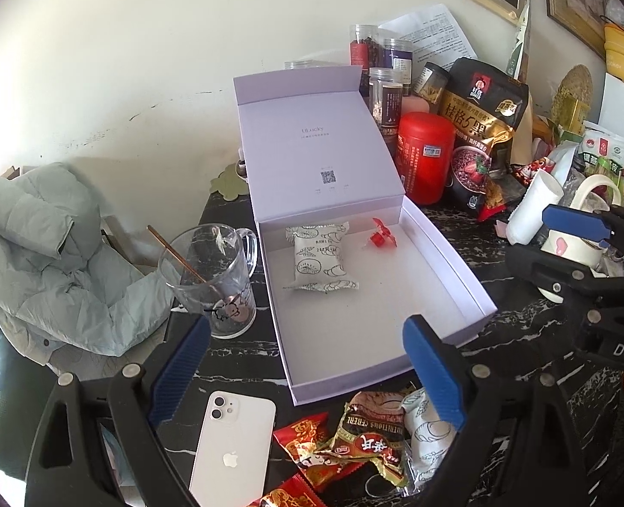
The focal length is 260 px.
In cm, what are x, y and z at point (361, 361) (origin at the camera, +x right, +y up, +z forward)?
(5.2, -11.4, 25.7)

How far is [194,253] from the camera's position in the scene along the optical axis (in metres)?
0.26

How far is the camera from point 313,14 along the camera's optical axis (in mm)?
366

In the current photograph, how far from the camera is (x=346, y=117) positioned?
1.290 feet

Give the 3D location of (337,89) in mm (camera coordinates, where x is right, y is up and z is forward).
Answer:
(47, 292, 403)

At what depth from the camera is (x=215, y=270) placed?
10.88 inches

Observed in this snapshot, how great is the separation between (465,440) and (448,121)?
1.501 ft

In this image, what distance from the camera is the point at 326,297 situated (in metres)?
0.32

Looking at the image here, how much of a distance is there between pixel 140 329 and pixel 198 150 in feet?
1.53

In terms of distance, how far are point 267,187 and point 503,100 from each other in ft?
1.32

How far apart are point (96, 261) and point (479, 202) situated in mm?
978

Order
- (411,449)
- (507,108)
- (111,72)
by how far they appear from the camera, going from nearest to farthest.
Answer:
1. (411,449)
2. (507,108)
3. (111,72)

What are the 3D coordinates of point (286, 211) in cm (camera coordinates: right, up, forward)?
(-3.4, 5.5, 34.4)

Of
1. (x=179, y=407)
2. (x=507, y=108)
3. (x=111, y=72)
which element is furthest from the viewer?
(x=111, y=72)

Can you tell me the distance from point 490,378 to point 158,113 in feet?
2.28

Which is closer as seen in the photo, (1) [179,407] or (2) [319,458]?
(2) [319,458]

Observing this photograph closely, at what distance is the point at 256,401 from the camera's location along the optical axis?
0.738 feet

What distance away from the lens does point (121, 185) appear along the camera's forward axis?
23.09 inches

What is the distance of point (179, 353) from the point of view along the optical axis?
0.08 meters

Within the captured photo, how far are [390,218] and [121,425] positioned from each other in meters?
0.40

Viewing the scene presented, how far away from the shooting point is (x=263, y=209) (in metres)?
0.34

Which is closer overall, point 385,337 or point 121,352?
point 385,337

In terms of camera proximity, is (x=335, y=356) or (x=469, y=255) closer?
(x=335, y=356)
